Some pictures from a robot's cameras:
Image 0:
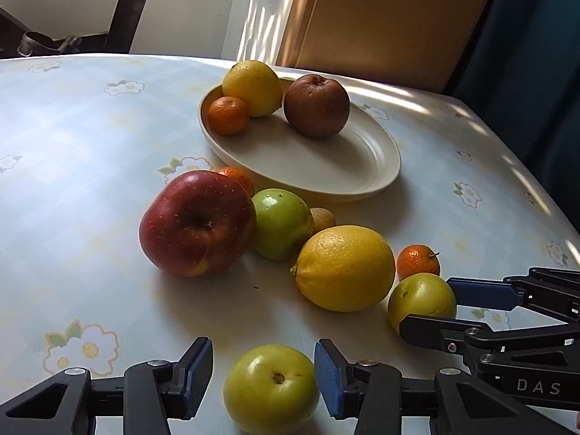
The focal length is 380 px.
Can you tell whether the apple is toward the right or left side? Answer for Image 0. Left
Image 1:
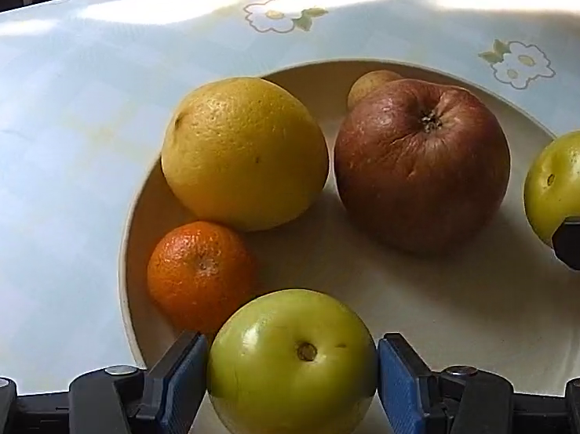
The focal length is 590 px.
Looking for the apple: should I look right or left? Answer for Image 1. Right
